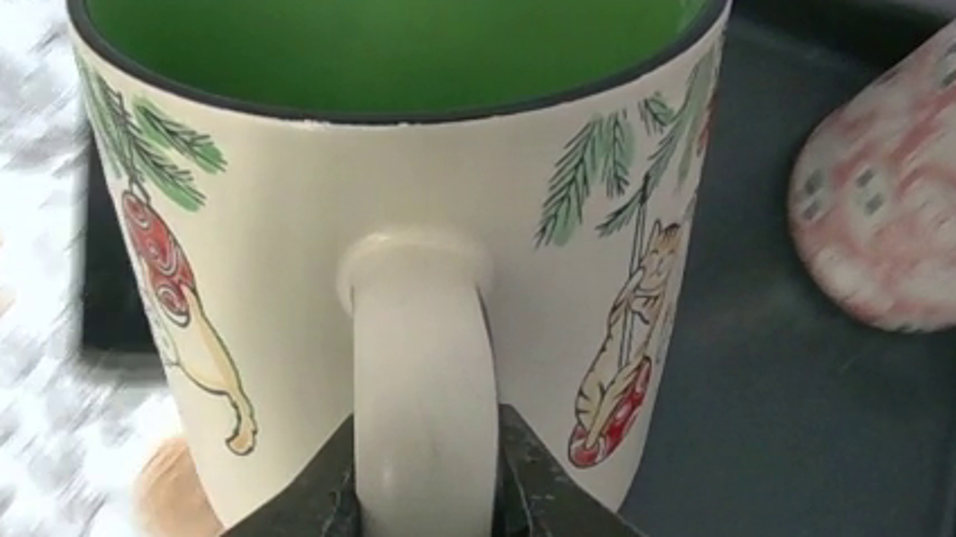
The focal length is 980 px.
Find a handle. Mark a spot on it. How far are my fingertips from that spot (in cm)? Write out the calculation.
Where the fingertips would meet: at (434, 424), depth ≈ 14.9 cm
Handle: at (413, 271), depth ≈ 12.2 cm
Ahead = object depth - fingertip depth = 12.2 - 14.9 = -2.7 cm
Right of the fingertips ≈ -0.2 cm
Down from the fingertips ≈ -2.2 cm
Total distance = √(ahead² + right² + down²) = √((-2.7)² + (-0.2)² + (-2.2)²) = 3.5 cm
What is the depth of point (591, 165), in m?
0.13
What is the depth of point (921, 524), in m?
0.33
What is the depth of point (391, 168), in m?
0.12
